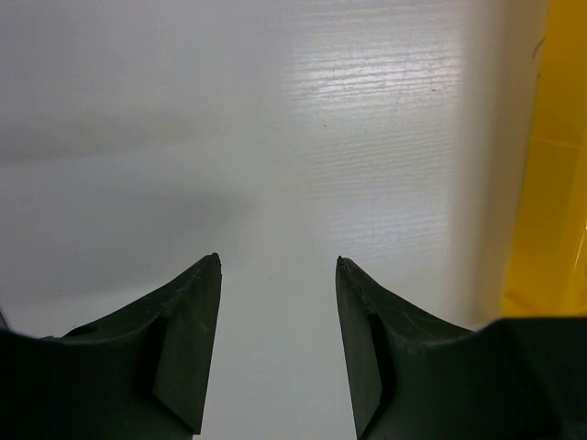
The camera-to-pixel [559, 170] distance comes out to 216 mm.
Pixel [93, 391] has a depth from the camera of 56 mm.
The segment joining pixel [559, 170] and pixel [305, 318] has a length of 191 mm.
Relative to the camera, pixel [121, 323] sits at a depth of 79 mm.
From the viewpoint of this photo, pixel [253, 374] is 276 mm away.
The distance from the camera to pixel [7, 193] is 194 mm.
